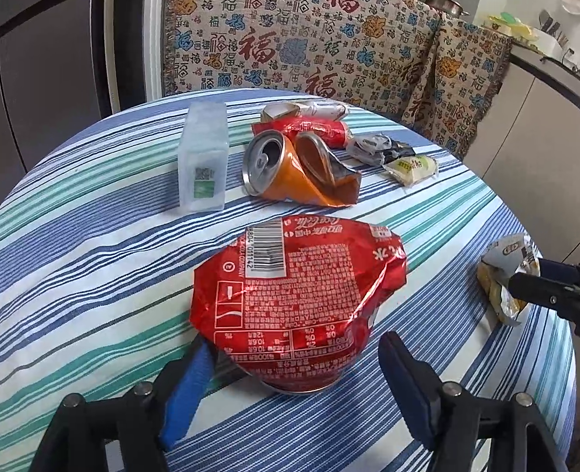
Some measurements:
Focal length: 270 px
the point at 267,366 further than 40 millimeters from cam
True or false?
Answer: True
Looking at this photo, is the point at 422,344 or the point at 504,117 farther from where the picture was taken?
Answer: The point at 504,117
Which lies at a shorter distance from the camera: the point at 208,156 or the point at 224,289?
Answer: The point at 224,289
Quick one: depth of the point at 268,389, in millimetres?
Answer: 115 millimeters
